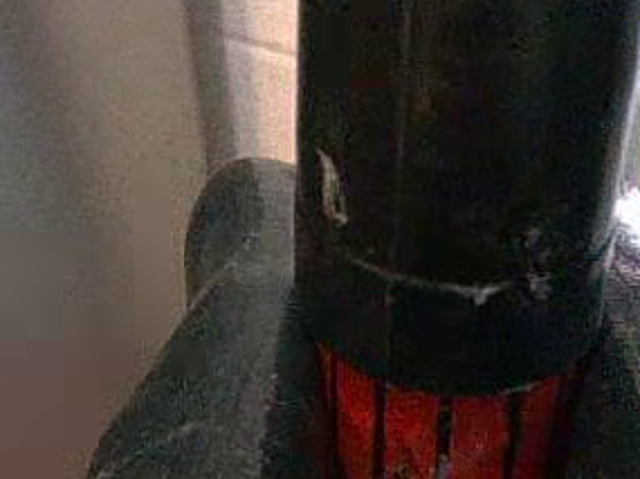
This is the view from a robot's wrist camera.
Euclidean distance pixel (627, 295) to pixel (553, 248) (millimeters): 15
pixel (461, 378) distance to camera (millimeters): 64
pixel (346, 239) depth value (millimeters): 63
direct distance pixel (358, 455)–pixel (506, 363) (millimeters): 16
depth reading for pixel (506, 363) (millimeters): 64
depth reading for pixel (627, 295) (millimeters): 72
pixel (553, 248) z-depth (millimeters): 60
